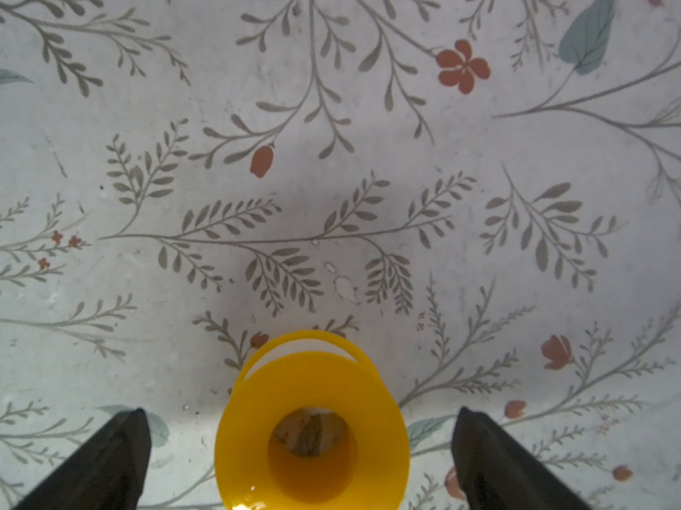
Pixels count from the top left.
which nearer the point at <548, 458> vs the point at <301, 508>: the point at <301, 508>
viewer distance to the point at <414, 328>: 14.0 cm
range to the point at <221, 260>: 12.8 cm
measured depth of the point at <268, 59>: 12.5 cm
lens-to-point at <282, 123> distance: 12.7 cm
measured depth of the point at <10, 412>: 12.0 cm
the point at <414, 328>–the point at <548, 458> distance: 6.9 cm
real distance the point at <268, 59> to the point at <282, 123>: 2.2 cm
